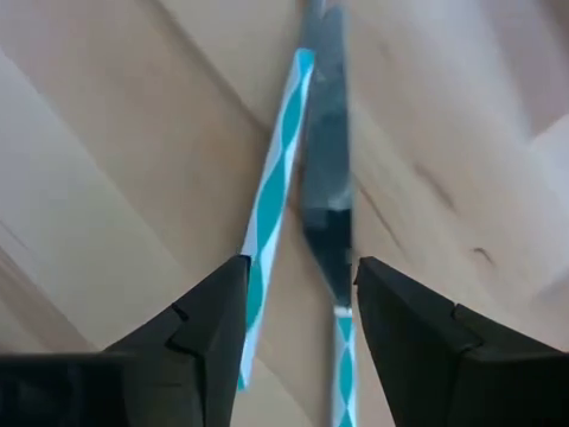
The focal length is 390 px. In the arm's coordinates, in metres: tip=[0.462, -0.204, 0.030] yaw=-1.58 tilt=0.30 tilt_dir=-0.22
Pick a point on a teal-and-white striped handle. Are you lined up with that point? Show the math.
Teal-and-white striped handle: at (276, 178)
Where the gripper would land: (295, 254)
Error right in the image ~ -0.007 m
Error up in the image ~ 0.028 m
Image right, in the arm's axes = (cos(yaw), sin(yaw)) = (cos(-1.58), sin(-1.58)) = (-0.009, -1.000)
Image up, in the arm's axes = (-sin(yaw), cos(yaw)) = (1.000, -0.009)
Move = error right * image right + error up * image up = -0.007 * (-0.009, -1.000) + 0.028 * (1.000, -0.009) = (0.028, 0.007) m
Target = tip + move = (0.462, -0.204) + (0.028, 0.007) = (0.490, -0.197) m
Length of the move = sqrt(0.028**2 + 0.007**2) = 0.029 m
Lined up (within 0.02 m)? 0.029 >= 0.02, so no
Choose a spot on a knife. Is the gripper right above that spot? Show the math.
Knife: at (326, 178)
Where the gripper would land: (295, 254)
Error right in the image ~ 0.012 m
Error up in the image ~ 0.028 m
Image right, in the arm's axes = (cos(yaw), sin(yaw)) = (cos(-1.58), sin(-1.58)) = (-0.009, -1.000)
Image up, in the arm's axes = (-sin(yaw), cos(yaw)) = (1.000, -0.009)
Move = error right * image right + error up * image up = 0.012 * (-0.009, -1.000) + 0.028 * (1.000, -0.009) = (0.028, -0.012) m
Target = tip + move = (0.462, -0.204) + (0.028, -0.012) = (0.490, -0.216) m
Length of the move = sqrt(0.028**2 + (-0.012)**2) = 0.030 m
Lined up (within 0.02 m)? 0.030 >= 0.02, so no
